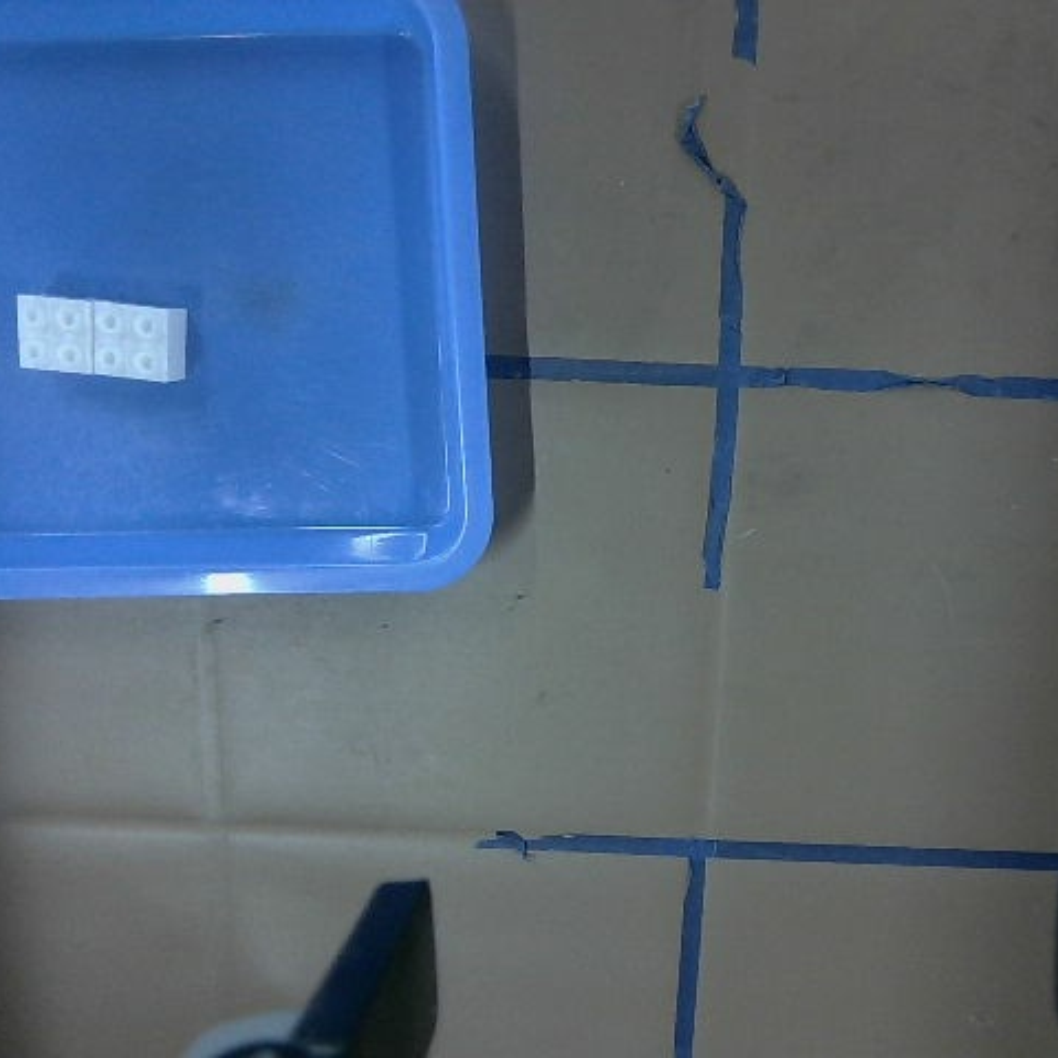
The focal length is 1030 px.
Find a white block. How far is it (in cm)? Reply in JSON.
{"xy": [54, 325], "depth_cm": 44.5}
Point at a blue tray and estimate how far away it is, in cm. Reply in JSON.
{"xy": [245, 164], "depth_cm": 44.8}
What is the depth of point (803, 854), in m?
0.52
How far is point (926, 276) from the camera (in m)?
0.46
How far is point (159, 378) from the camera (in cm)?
45.0
